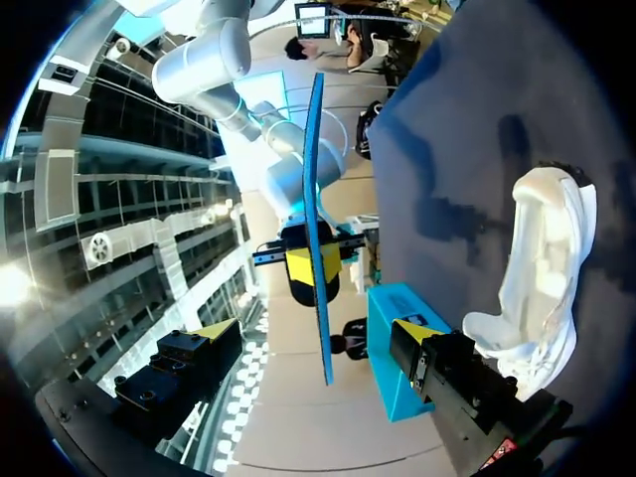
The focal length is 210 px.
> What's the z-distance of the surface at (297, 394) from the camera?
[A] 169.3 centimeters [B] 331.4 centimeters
[A]
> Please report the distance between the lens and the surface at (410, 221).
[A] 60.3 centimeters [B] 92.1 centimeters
[A]
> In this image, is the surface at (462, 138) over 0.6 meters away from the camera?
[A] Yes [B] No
[B]
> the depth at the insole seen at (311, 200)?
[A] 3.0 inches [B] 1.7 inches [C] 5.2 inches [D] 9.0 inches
[C]
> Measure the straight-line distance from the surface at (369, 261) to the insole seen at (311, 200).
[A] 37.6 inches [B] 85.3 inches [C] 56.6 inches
[B]
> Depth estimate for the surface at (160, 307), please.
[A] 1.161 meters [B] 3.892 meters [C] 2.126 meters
[B]
